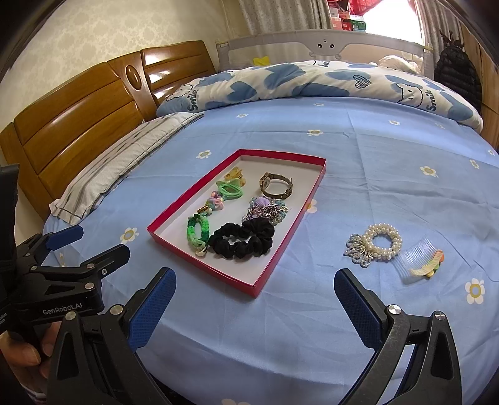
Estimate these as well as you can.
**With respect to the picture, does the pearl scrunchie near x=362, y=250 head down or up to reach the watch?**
up

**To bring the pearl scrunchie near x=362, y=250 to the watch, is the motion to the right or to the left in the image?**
left

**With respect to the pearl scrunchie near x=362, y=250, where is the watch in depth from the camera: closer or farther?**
farther

